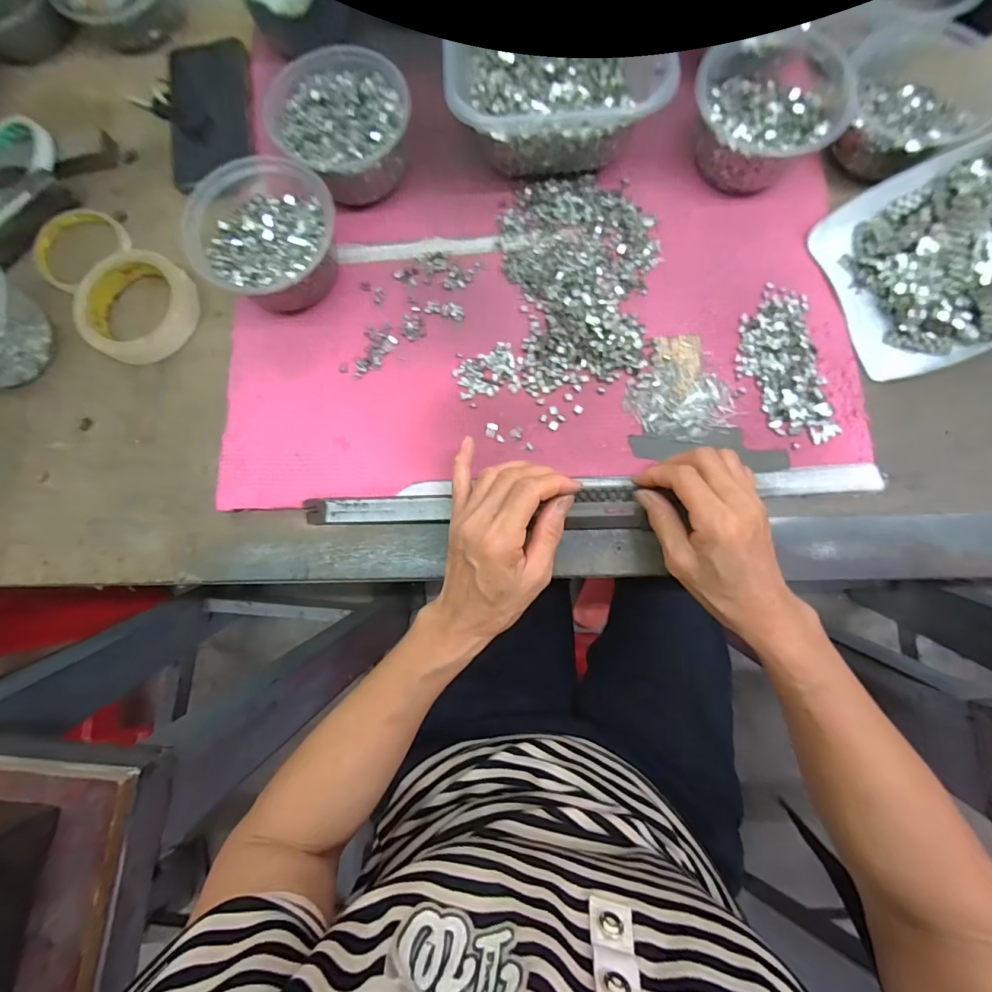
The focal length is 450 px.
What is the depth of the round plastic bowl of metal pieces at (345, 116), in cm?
38.9
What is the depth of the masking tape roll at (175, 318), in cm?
40.3
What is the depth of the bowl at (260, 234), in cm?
37.5
